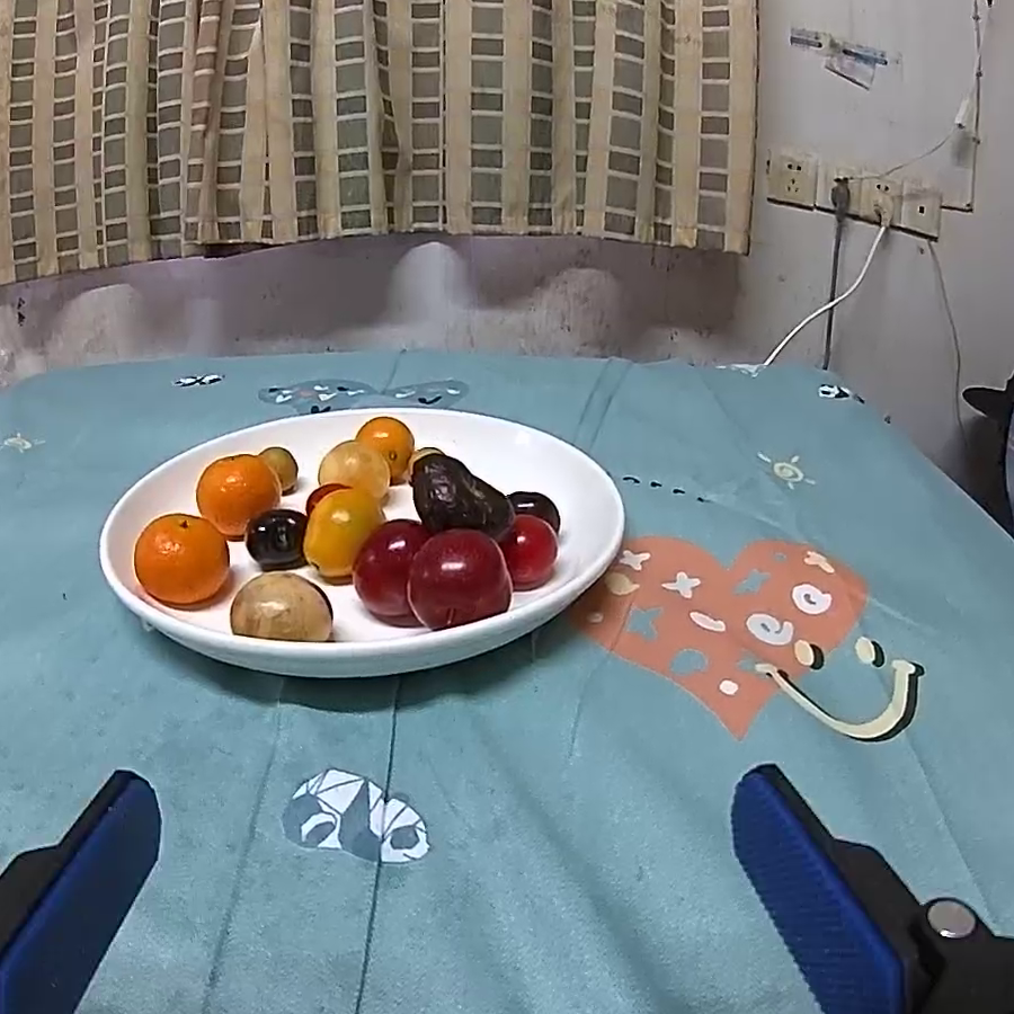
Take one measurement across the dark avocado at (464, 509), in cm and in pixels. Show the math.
Real span ≈ 4.6 cm
Edge pixels: (412, 470), (502, 538)
Span in pixels = √((502 − 412)² + (538 − 470)²) = 113 px
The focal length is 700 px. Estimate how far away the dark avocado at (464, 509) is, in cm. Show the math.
Depth = focal length × real span ÷ span in pixels = 700 × 4.6 ÷ 113 = 28.5 cm
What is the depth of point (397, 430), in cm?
39.7
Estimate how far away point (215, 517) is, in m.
0.342
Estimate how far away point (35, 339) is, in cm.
113.4
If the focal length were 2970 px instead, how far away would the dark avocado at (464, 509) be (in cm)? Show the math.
Depth = focal length × real span ÷ span in pixels = 2970 × 4.6 ÷ 113 = 120.9 cm
